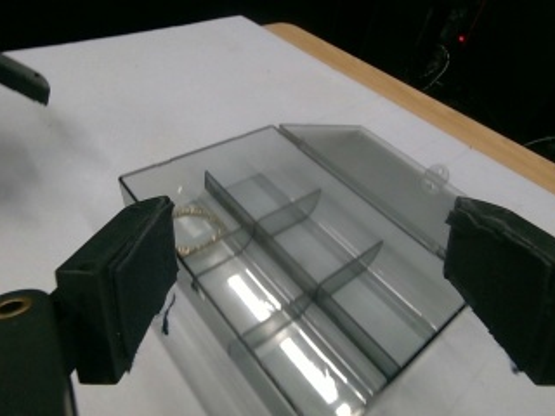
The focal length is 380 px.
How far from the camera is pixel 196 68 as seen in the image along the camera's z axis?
0.437 metres

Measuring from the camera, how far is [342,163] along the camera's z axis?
1.111 feet

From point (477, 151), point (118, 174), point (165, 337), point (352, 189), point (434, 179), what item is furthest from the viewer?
point (477, 151)

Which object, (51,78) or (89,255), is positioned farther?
(51,78)

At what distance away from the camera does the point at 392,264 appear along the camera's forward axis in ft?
0.800

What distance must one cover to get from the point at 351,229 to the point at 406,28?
1.422 meters

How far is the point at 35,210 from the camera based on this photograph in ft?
0.855

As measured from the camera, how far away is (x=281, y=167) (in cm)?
30.3

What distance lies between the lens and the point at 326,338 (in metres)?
0.215

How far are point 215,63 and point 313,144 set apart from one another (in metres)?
0.185

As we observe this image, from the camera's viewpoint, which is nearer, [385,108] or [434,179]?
[434,179]

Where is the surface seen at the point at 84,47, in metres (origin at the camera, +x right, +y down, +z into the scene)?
(-0.226, -0.188, 0.441)

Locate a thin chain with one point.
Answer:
(196, 229)

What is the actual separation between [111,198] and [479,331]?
26.5 centimetres

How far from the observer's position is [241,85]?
422 millimetres

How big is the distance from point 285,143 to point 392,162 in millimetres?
119

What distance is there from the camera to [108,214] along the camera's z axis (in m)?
0.267

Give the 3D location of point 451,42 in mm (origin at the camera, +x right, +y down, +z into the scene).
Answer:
(809, -768, 1730)
